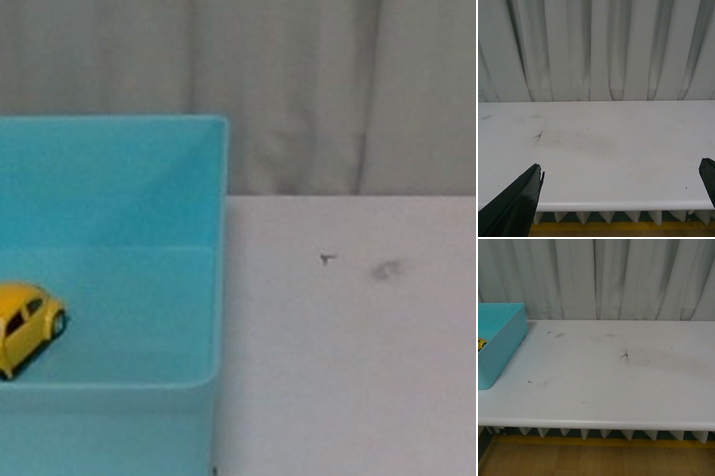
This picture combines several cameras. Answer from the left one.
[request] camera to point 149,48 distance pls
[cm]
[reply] 67.9 centimetres.
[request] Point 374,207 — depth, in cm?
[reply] 75.3 centimetres.
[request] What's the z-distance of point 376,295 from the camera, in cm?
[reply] 65.2 centimetres.
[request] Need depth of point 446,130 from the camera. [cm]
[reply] 70.1 centimetres.
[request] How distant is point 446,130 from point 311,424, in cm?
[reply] 28.0 centimetres.
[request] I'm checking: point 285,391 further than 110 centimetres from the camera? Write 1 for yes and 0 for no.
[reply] 0
